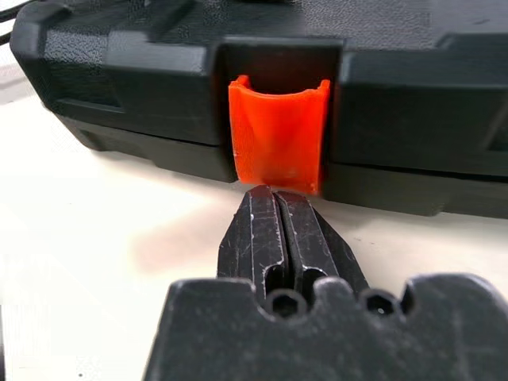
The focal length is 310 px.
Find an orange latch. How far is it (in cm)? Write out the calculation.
Position in the image: (275, 128)
Edge pixels: (232, 128), (322, 137)
Span in the image = sqrt((322 - 232)^2 + (137 - 128)^2) = 90 px
Actual span: about 2.8 cm
Distance from the camera = focal length * actual span / span in the image = 310 * 2.8 / 90 = 9.6 cm
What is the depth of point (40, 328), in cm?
10.4
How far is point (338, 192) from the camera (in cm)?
10.8
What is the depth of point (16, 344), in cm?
10.2
